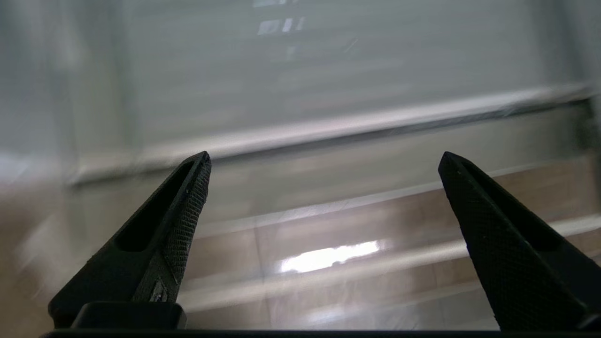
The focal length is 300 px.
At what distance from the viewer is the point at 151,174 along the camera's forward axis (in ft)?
1.002
